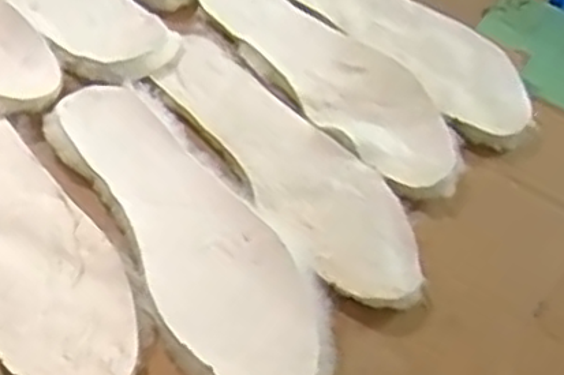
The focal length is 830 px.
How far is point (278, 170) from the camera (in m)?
0.60
